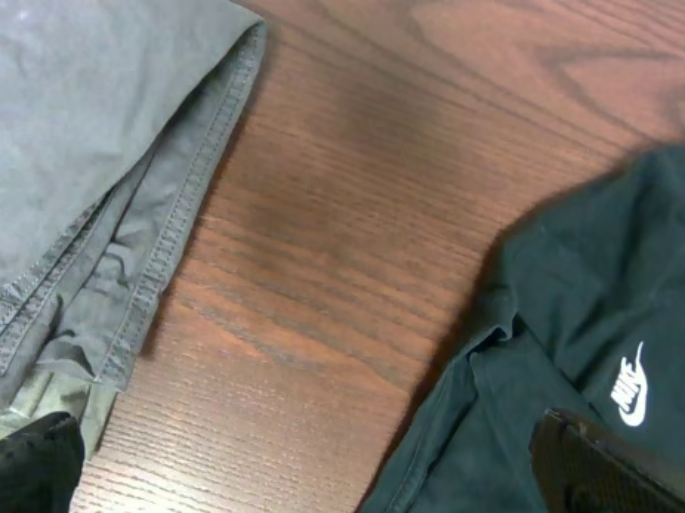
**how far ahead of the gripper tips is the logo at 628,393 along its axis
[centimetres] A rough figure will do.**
15 cm

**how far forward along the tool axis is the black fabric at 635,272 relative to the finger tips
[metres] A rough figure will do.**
0.19 m

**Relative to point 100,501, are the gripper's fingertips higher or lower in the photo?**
higher

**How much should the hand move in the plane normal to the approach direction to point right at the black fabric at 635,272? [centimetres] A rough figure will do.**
right: 20 cm / down: 6 cm

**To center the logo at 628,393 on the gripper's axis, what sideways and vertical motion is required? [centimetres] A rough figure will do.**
right: 19 cm / down: 12 cm

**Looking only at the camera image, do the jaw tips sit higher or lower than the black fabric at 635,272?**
lower

